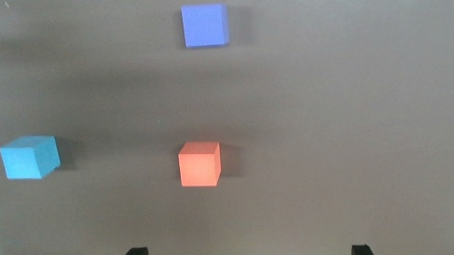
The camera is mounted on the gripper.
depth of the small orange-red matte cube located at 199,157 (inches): 23
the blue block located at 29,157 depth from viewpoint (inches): 23
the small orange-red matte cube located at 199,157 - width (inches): 3
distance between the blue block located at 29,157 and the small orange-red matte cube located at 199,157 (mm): 290
